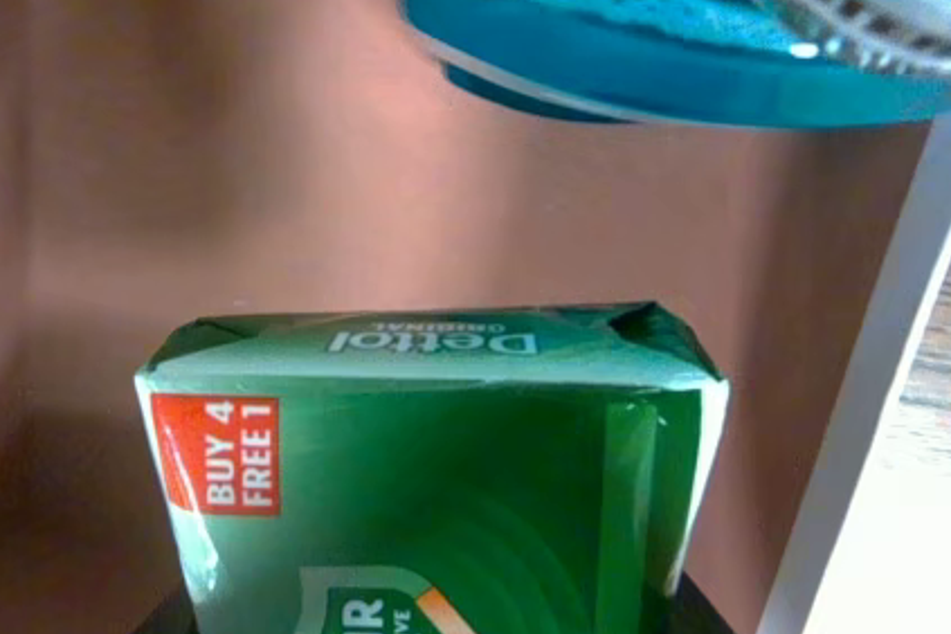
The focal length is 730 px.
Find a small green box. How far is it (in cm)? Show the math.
Position in the image: (432, 466)
Edges: (176, 535), (691, 519)
Span in pixels = √((691 - 176)² + (535 - 519)²) = 515 px
Real span ≈ 4.7 cm
Depth = focal length × real span / span in pixels = 730 × 4.7 / 515 = 6.7 cm
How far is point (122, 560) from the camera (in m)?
0.233
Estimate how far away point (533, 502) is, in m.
0.064
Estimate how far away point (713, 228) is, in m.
0.192
